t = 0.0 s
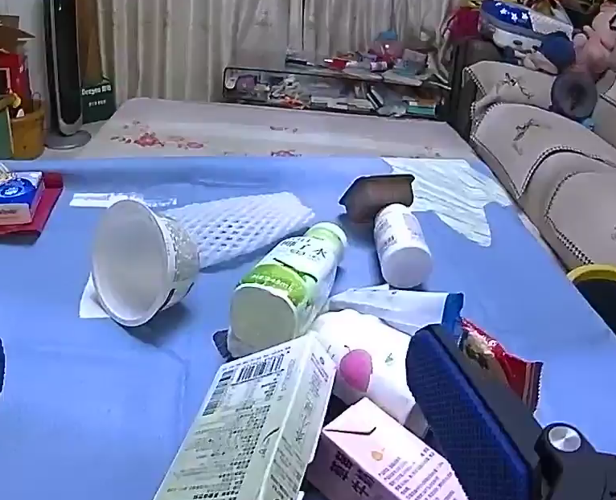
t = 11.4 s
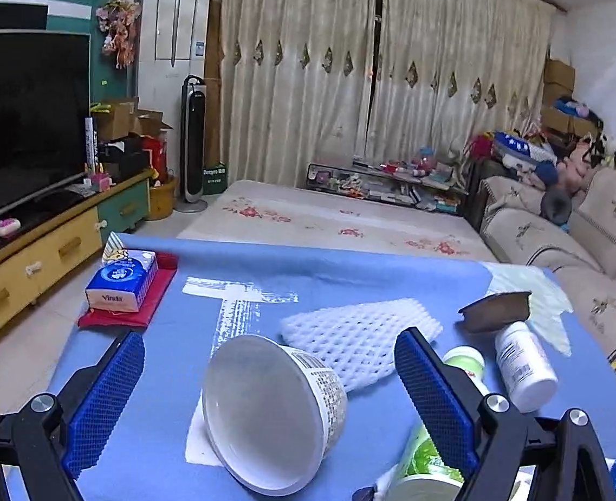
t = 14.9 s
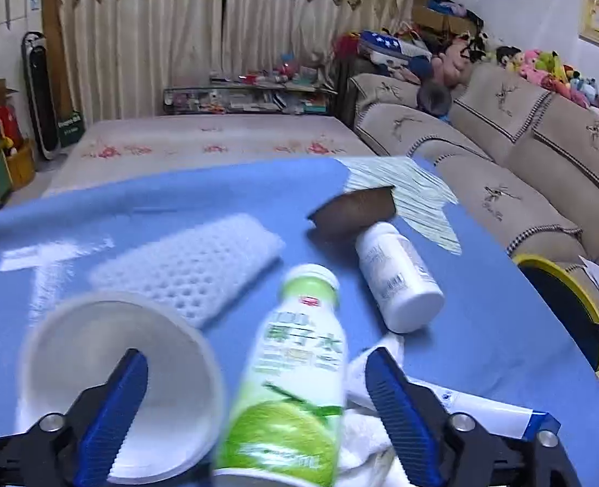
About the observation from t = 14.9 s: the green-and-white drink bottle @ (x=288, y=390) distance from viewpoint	131 mm.
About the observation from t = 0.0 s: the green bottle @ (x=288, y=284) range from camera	337 mm.
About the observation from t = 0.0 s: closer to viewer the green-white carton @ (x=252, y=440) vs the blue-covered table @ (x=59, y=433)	The green-white carton.
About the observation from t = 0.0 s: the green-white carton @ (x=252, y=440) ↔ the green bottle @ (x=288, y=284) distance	126 mm.
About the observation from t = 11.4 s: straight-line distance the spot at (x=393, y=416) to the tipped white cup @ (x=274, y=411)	112 mm.
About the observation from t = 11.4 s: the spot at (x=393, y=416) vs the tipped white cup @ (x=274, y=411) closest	The tipped white cup @ (x=274, y=411).
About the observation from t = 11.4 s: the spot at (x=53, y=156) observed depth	1318 mm.
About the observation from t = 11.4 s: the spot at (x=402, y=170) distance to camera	2516 mm.
